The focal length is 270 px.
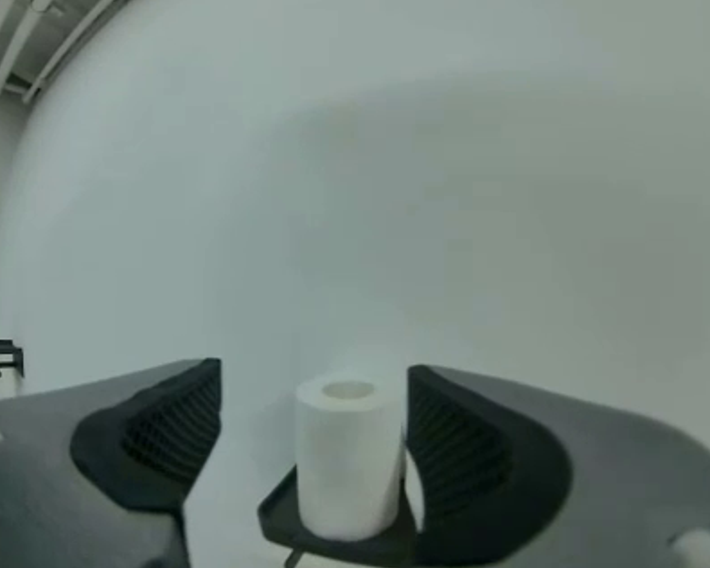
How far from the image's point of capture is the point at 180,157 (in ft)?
0.994

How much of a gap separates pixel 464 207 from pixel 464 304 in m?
0.081

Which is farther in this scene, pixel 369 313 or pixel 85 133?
pixel 85 133

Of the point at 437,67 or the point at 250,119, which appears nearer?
the point at 437,67

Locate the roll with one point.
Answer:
[349,453]

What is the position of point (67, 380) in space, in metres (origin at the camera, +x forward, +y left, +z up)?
(0.369, 0.568, -0.233)

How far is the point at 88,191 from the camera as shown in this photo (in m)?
0.373

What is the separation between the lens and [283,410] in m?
0.257

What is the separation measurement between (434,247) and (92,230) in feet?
1.869

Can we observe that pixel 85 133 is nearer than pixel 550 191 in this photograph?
No

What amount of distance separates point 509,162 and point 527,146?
2.4cm

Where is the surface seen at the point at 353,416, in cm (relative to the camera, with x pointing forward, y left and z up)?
(18.6, -0.1, -9.2)

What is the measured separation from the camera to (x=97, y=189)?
36.2cm

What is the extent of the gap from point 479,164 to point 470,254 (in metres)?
0.079

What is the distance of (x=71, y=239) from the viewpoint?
38.3 centimetres

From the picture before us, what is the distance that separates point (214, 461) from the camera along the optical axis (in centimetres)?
27.7

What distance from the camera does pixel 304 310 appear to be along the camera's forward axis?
0.255 metres

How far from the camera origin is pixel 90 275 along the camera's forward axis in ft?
1.152
